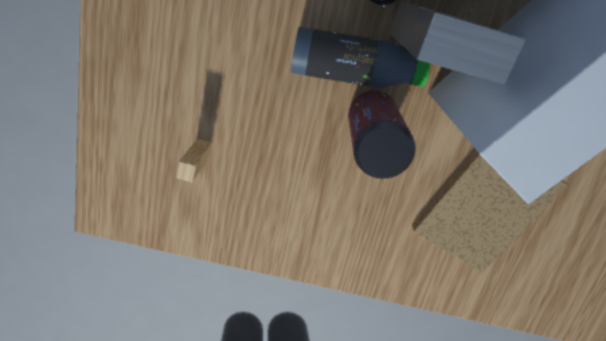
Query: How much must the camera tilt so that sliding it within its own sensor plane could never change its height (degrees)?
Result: Approx. 21°
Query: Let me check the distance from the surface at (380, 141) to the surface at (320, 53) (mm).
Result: Approx. 120mm
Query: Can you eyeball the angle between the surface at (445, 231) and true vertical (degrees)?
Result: Approx. 90°
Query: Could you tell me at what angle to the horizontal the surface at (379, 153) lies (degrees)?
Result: Approx. 0°
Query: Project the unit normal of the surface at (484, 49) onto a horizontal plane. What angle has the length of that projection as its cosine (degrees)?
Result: Approx. 90°
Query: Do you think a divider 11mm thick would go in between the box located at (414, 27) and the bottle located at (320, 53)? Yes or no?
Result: No
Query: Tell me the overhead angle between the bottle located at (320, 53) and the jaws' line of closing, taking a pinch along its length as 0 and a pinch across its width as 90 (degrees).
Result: Approx. 8°
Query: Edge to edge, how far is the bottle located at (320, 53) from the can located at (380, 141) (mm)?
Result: Approx. 7mm
